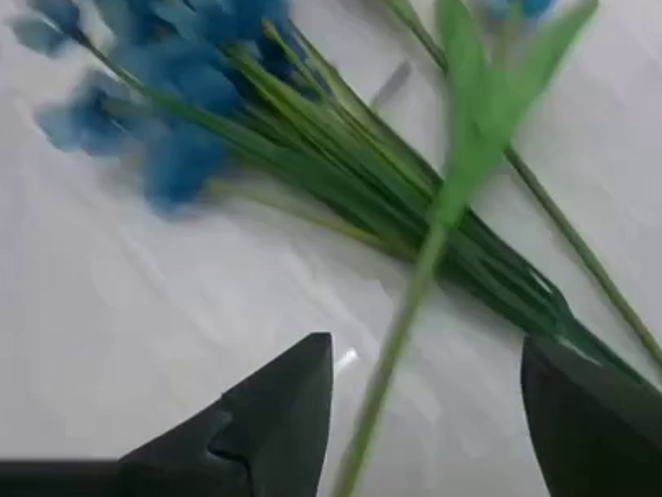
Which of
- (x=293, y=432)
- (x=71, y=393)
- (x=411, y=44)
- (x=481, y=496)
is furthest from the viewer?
(x=411, y=44)

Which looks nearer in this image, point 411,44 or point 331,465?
point 331,465

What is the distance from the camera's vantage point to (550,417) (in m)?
0.087

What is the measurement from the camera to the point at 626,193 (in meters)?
0.183

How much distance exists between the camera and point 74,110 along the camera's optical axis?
0.184 meters

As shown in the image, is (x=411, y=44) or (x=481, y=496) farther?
(x=411, y=44)

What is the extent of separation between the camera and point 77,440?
0.552 feet

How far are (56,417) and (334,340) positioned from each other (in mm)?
90

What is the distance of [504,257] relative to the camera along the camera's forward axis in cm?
15.9

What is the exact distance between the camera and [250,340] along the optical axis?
0.575ft

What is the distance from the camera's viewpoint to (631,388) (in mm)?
75

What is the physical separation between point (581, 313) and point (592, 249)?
0.95 inches

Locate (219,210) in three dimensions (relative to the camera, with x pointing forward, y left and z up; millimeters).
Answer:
(194, 39, 14)

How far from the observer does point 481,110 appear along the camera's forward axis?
0.535 ft

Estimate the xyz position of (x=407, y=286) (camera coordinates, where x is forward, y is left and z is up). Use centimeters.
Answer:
(17.8, -2.6, -1.3)

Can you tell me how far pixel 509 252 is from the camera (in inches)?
6.28

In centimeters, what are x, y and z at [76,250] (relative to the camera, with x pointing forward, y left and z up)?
(19.2, 8.8, -0.1)

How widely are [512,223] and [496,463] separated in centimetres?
8.1

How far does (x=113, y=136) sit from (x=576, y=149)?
166 mm

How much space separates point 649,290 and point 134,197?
18.5 cm

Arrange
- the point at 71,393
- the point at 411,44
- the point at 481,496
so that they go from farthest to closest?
the point at 411,44
the point at 71,393
the point at 481,496

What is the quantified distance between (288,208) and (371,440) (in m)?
0.084

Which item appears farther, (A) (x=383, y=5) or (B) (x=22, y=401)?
(A) (x=383, y=5)
